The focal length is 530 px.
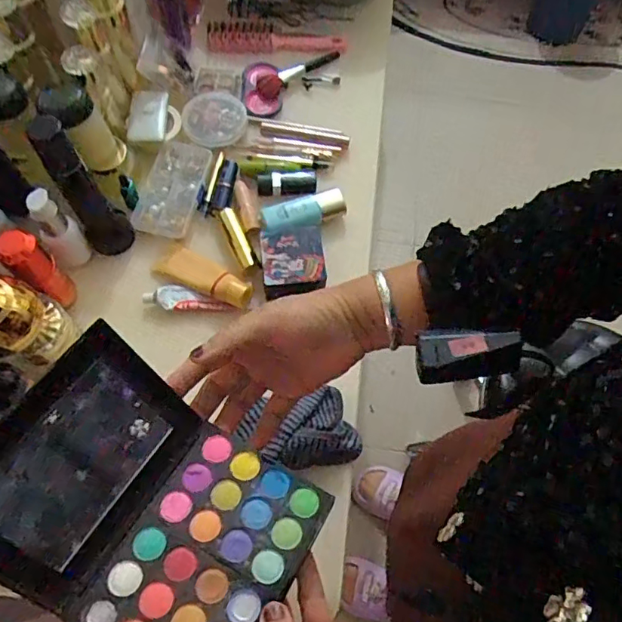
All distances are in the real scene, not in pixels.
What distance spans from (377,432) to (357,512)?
19.3 centimetres

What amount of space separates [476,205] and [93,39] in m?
1.567

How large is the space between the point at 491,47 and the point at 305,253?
64.70 inches

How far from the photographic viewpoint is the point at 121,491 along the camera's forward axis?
1.097 feet

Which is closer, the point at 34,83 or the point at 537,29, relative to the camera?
the point at 34,83

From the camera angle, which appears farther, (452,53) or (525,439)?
(452,53)

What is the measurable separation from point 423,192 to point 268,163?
3.903 ft

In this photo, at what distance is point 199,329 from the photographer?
59.6 centimetres

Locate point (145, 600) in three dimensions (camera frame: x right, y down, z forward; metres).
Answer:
(-0.098, 0.172, 0.313)

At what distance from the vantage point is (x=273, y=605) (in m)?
0.310

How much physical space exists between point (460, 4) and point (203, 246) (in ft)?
5.629

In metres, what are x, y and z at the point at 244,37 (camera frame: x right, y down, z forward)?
(-0.092, -0.377, 0.734)

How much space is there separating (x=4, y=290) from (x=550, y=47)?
2.078 m

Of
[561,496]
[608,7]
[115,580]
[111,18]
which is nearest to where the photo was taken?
[115,580]

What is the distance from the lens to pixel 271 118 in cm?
69.3

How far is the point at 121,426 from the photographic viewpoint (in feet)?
1.106

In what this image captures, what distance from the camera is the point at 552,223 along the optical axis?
0.350 meters

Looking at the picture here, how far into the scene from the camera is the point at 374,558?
1.205 meters

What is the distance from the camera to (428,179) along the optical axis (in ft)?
5.848

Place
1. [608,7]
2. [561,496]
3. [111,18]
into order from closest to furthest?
[561,496] < [111,18] < [608,7]

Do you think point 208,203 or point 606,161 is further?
point 606,161

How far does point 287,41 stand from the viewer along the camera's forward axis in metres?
0.740

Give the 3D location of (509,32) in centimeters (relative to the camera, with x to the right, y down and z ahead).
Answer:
(71.9, -101.1, 191.1)
